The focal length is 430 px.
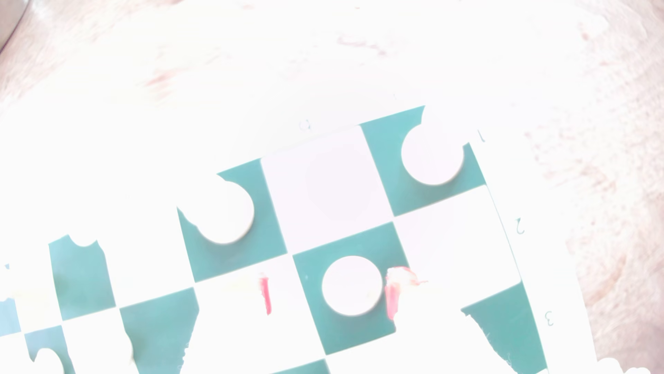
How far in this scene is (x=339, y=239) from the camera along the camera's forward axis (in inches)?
5.75

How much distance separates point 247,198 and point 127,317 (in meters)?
0.069

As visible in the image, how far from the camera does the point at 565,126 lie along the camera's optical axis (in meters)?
0.156

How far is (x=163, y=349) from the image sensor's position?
0.446ft

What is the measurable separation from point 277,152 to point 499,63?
0.323 feet

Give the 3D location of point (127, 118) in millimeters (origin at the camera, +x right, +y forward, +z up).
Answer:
(-97, 161, 34)

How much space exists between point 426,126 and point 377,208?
1.32 inches

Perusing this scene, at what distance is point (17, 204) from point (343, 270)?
172mm

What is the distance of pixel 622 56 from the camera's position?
6.51 inches

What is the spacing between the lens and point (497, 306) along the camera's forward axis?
139 millimetres

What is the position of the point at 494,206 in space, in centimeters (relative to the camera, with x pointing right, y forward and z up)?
(5.3, 14.8, -0.4)

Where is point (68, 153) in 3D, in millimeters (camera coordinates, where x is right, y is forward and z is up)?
(-131, 158, 20)

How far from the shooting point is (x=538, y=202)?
0.148m

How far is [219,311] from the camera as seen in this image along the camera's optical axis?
140mm

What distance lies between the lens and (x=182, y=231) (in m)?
0.148

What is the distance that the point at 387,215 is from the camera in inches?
5.82

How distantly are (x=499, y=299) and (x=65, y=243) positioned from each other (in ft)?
0.588

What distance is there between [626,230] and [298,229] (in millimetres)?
136
